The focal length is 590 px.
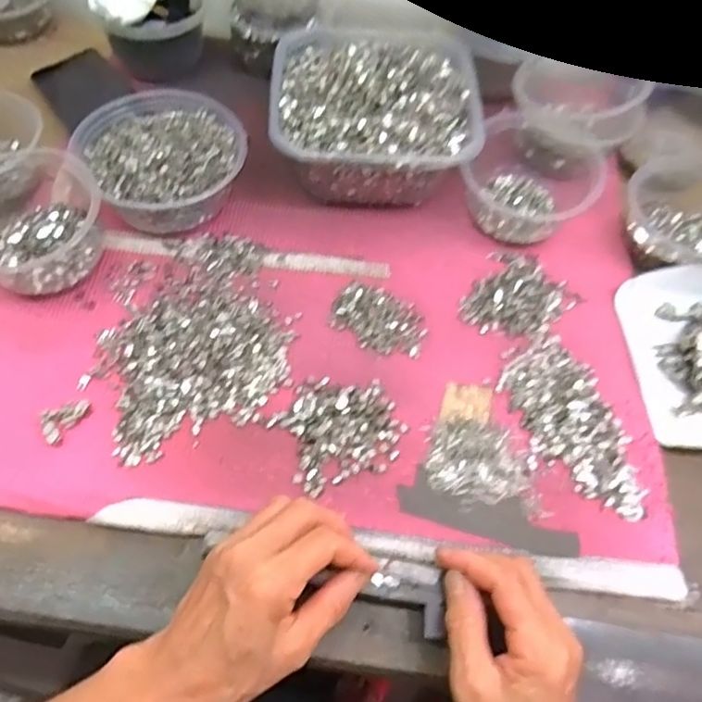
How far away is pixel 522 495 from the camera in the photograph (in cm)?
40.7

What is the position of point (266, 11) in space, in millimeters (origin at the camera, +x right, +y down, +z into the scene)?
(-81, -324, 568)

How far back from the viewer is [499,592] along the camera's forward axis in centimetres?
32.7

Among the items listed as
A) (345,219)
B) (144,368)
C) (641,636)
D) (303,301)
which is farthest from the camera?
(345,219)

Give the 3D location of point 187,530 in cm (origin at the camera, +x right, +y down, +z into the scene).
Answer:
(-10.6, 11.6, 38.7)

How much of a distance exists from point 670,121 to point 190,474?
1.932 ft

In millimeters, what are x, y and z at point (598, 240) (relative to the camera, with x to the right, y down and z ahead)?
(224, -100, 539)

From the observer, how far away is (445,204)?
54.3cm

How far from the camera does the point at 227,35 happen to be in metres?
0.607

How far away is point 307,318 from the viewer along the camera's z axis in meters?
0.472

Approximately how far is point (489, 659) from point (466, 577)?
0.044 meters

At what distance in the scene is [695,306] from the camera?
493 millimetres

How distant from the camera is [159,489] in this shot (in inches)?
15.64

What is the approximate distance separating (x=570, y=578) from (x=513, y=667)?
0.321 feet

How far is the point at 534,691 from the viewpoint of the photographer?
0.980 feet

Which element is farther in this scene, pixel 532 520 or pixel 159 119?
pixel 159 119

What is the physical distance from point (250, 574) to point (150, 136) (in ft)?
1.167

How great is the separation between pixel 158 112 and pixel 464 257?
0.288 m

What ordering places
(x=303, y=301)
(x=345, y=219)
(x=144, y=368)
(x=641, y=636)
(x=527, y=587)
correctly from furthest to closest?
(x=345, y=219) > (x=303, y=301) > (x=144, y=368) > (x=641, y=636) > (x=527, y=587)

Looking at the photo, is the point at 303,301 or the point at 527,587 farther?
the point at 303,301

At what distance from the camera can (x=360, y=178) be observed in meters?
0.492

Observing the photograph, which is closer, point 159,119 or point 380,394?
point 380,394

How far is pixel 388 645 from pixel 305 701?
0.766 ft
